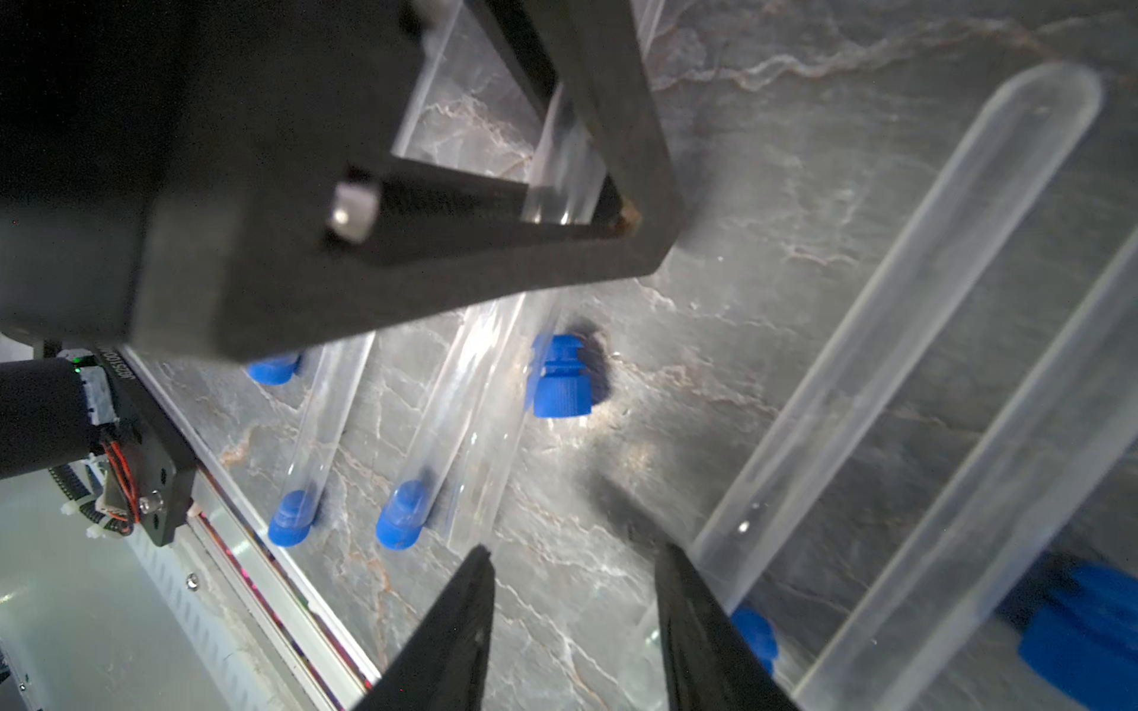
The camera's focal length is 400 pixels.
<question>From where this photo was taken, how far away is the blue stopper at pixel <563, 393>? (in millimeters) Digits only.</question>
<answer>103</answer>
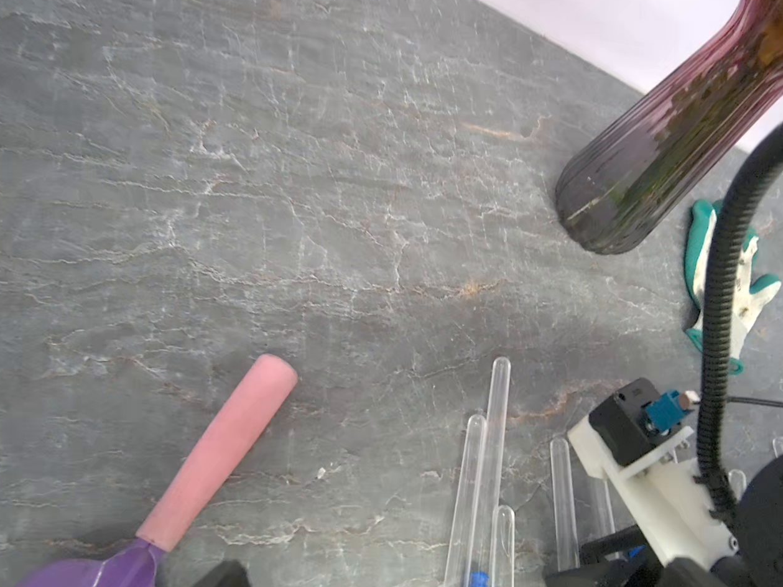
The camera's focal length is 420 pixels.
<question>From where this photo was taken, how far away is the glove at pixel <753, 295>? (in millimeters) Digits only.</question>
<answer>472</answer>
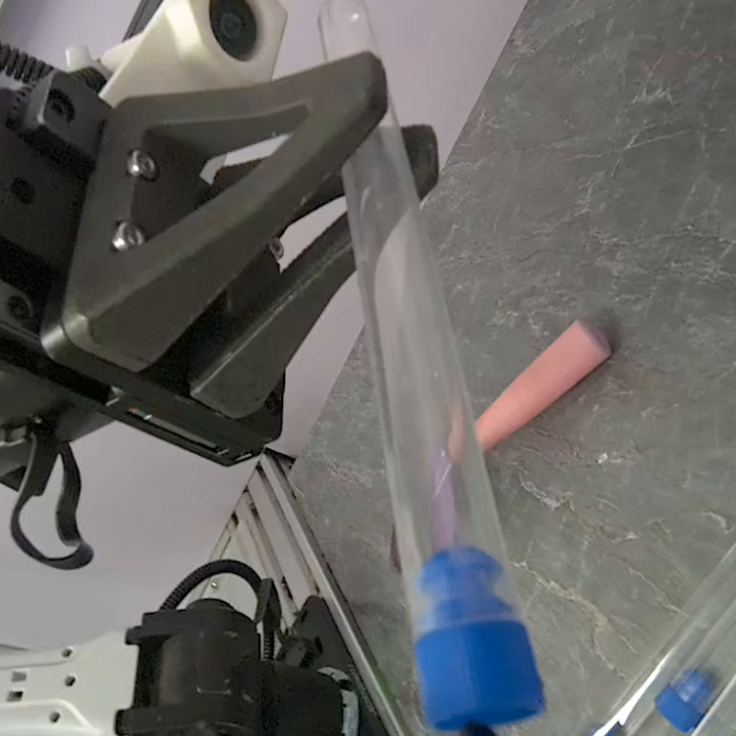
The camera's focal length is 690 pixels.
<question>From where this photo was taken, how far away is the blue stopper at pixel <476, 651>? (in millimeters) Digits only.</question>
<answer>88</answer>
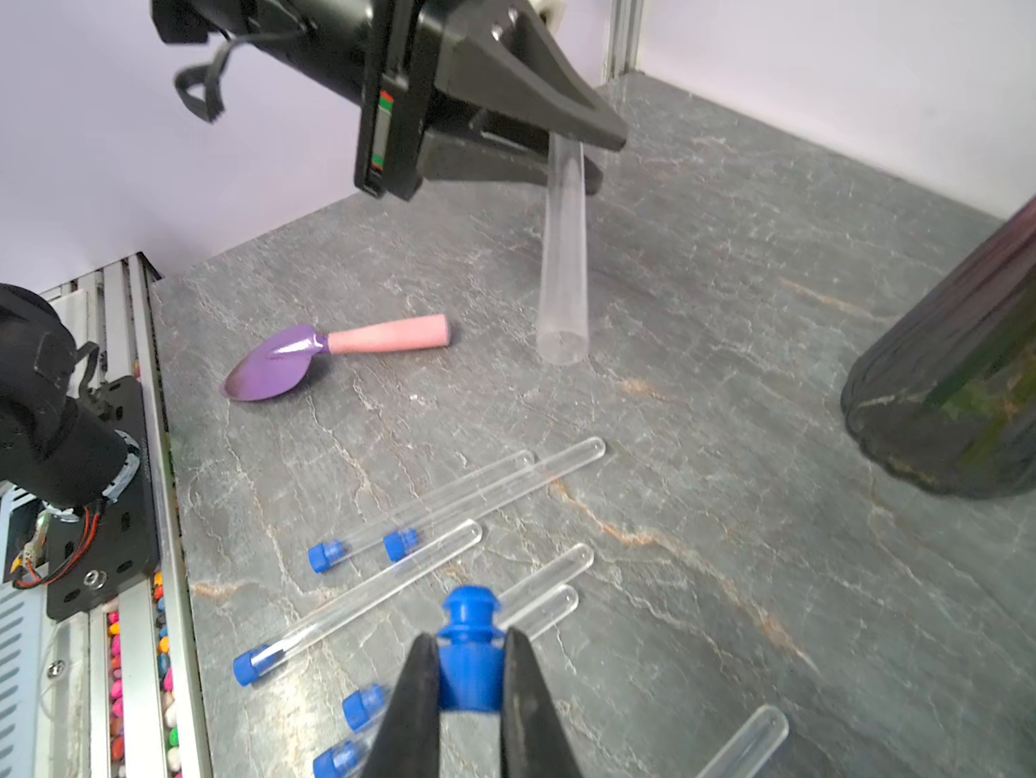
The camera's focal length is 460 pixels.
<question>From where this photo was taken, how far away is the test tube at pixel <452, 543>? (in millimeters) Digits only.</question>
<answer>298</answer>
